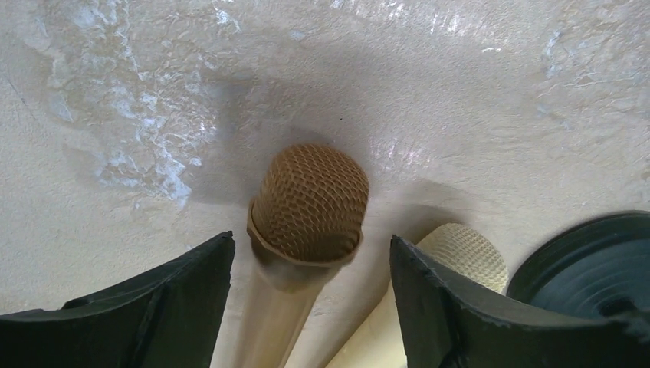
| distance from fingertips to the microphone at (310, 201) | 3cm |
